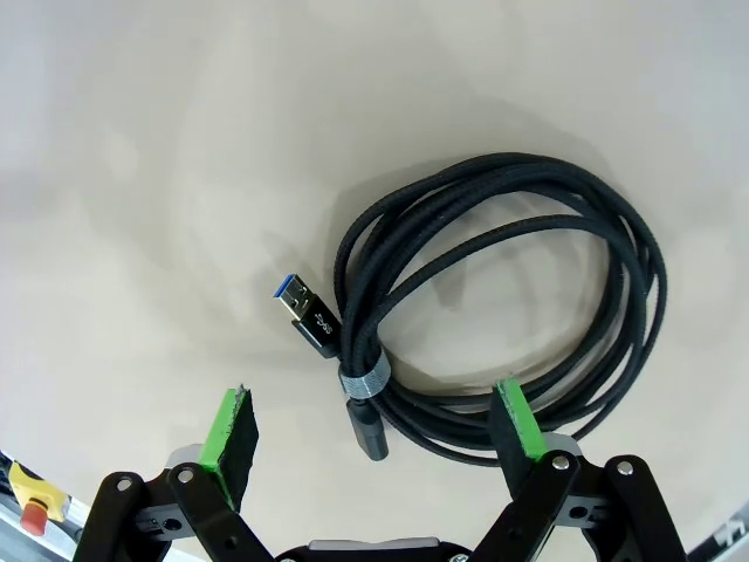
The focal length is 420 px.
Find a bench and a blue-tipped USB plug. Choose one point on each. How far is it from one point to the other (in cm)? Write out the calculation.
Bench: pixel (142, 176), depth ≈ 13.7 cm
Blue-tipped USB plug: pixel (301, 307), depth ≈ 14.6 cm
Offset in the image plane ≈ 7.7 cm
Depth offset = 14.6 − 13.7 = 0.9 cm
Distance = √(offset in the image plane² + depth offset²) = √(7.7² + 0.9²) = 7.8 cm
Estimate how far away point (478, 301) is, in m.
0.165
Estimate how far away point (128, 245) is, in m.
0.148
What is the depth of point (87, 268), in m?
0.152
